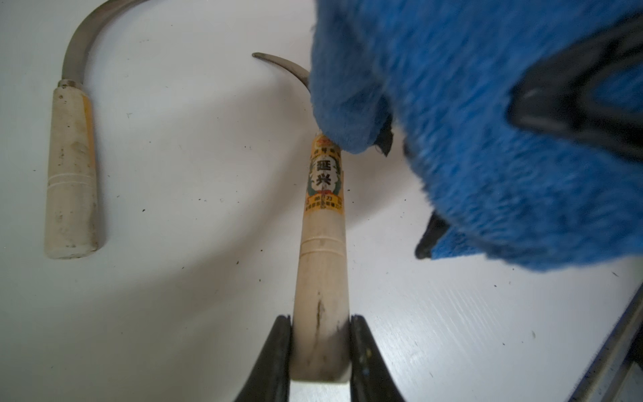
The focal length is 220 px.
> What's the camera depth reading for the spot at pixel 69,286, in inches? Format: JSON
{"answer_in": 5.9}
> How far away from the viewer does the rag at 470,121 sit, in inches? Format: JSON
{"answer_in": 2.4}
> Range to the spot at pixel 136,181, in inches? Format: JSON
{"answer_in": 7.1}
> Along the viewing direction, how far away is the spot at pixel 94,296, in inches? Format: JSON
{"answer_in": 5.9}
> which is nearer, the spot at pixel 400,258 or the spot at pixel 110,381
Format: JSON
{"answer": "spot at pixel 110,381"}
